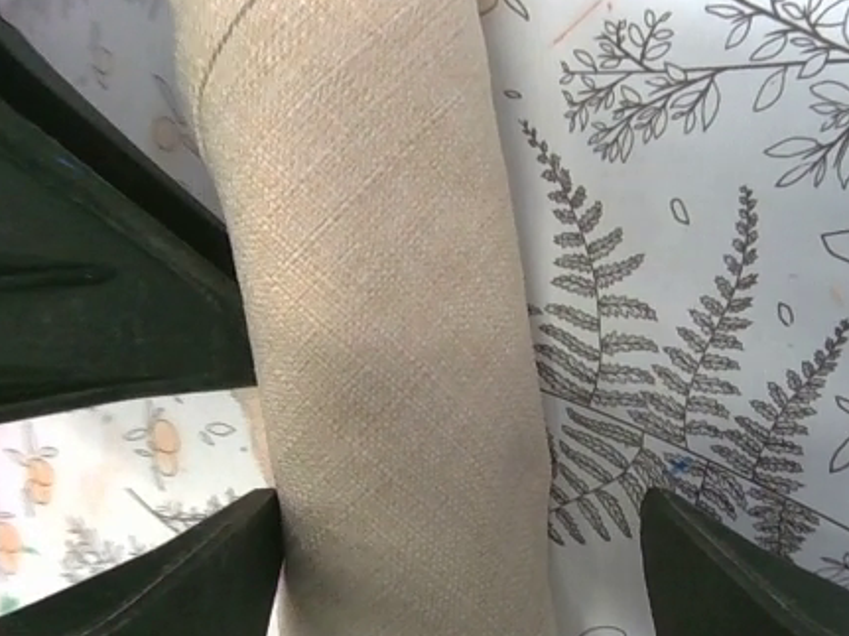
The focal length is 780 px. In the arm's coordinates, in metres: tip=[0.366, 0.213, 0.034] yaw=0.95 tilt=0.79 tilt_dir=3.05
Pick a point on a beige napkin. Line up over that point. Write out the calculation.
Beige napkin: pixel (333, 63)
Spot straight below the gripper: (460, 507)
Error right in the image ≈ -0.009 m
Error up in the image ≈ 0.077 m
Image right, in the arm's axes = (cos(yaw), sin(yaw)) = (cos(0.95), sin(0.95)) = (0.582, 0.813)
Image up, in the arm's axes = (-sin(yaw), cos(yaw)) = (-0.813, 0.582)
Move = error right · image right + error up · image up = -0.009 · (0.582, 0.813) + 0.077 · (-0.813, 0.582) = (-0.068, 0.037) m
Goal = tip + move = (0.366, 0.213) + (-0.068, 0.037) = (0.298, 0.250) m
Length of the move = √((-0.068)² + 0.037²) = 0.077 m
Lined up to begin with (within 0.02 m)? 0.077 ≥ 0.02, so no
